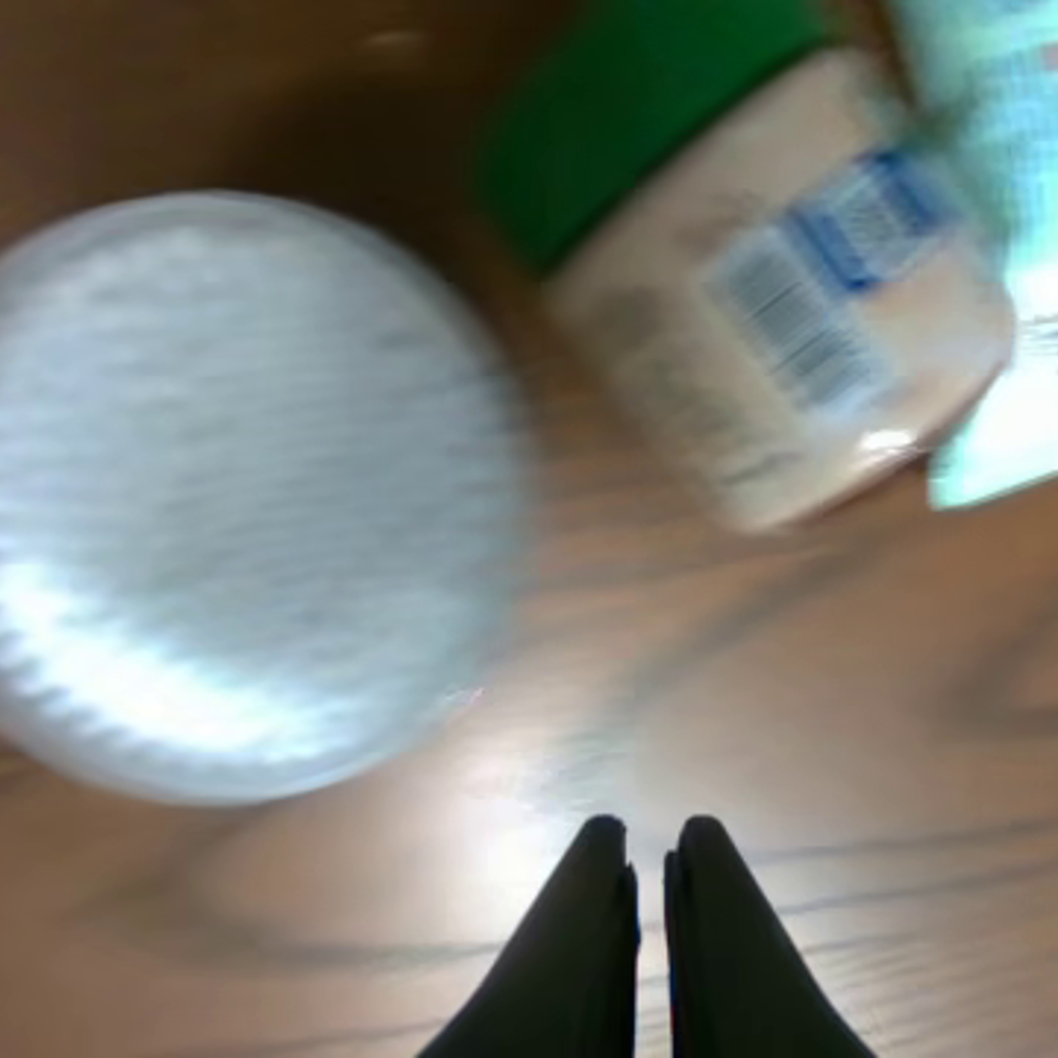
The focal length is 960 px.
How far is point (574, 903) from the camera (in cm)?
7.3
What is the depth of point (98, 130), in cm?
19.1
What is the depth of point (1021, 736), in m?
0.227
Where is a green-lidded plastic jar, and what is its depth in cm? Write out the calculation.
Position in the image: (724, 210)
Edges: (576, 342), (900, 133)
Size in pixels = √((900 - 576)² + (342 - 133)²) = 386 px
Actual size ≈ 5.9 cm
Distance = focal length · actual size / size in pixels = 960 · 5.9 / 386 = 14.7 cm
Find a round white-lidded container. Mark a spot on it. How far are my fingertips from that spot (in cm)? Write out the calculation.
Where the fingertips would meet: pixel (632, 869), depth ≈ 9.5 cm
Round white-lidded container: pixel (207, 486), depth ≈ 11.9 cm
Ahead = object depth - fingertip depth = 11.9 - 9.5 = 2.4 cm
Right of the fingertips ≈ -5.3 cm
Down from the fingertips ≈ -3.9 cm
Distance = √(ahead² + right² + down²) = √(2.4² + (-5.3)² + (-3.9)²) = 7.0 cm
